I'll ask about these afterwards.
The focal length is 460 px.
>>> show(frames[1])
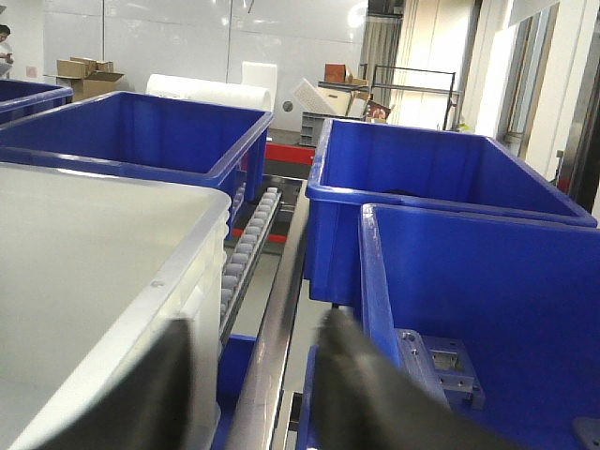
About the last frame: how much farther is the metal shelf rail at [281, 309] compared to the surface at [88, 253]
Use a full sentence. Seen from the camera, the metal shelf rail at [281, 309] lies further off than the surface at [88, 253] by about 0.118 metres.
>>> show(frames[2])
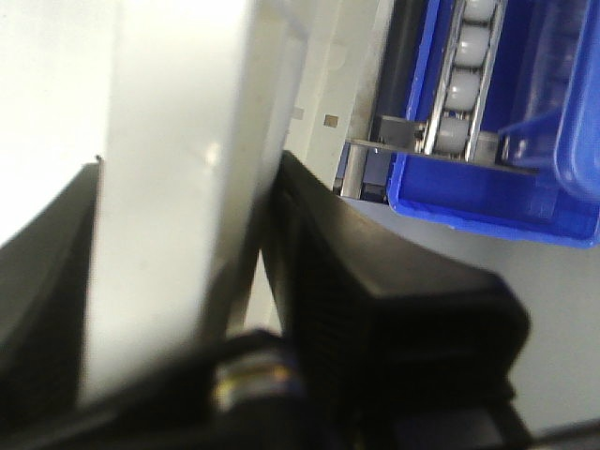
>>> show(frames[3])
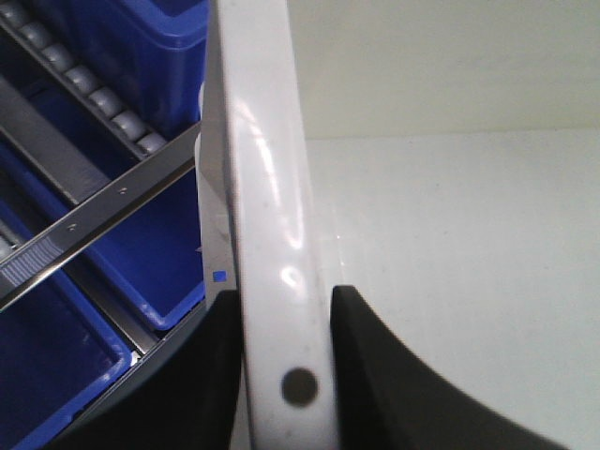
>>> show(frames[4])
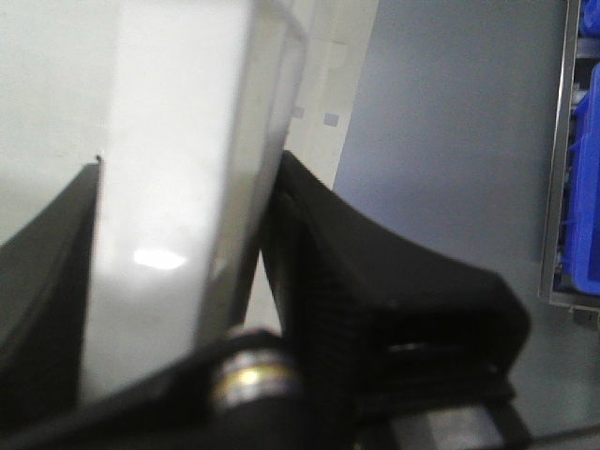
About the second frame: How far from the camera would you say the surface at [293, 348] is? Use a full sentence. The surface at [293, 348] has a depth from the camera of 0.076 metres.
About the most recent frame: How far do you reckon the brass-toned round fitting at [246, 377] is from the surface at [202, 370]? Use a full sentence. Taking depth into account, the brass-toned round fitting at [246, 377] and the surface at [202, 370] are 0.006 metres apart.
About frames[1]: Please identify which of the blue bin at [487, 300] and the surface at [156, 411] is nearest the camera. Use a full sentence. Of the blue bin at [487, 300] and the surface at [156, 411], nearest the camera position is the surface at [156, 411].
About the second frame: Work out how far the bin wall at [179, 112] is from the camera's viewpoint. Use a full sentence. The camera sees the bin wall at [179, 112] at a depth of 0.072 metres.
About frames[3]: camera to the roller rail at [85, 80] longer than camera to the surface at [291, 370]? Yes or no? Yes.
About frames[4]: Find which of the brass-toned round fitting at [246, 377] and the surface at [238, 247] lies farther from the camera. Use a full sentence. Of the brass-toned round fitting at [246, 377] and the surface at [238, 247], the more distant from the viewpoint is the surface at [238, 247].
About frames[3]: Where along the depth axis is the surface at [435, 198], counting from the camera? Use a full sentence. The surface at [435, 198] lies at roughly 0.339 metres from the camera.
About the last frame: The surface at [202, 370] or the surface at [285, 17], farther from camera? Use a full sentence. Comparing how far the surface at [202, 370] and the surface at [285, 17] are from the camera, the farther is the surface at [285, 17].
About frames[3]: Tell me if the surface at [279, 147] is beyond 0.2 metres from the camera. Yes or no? No.
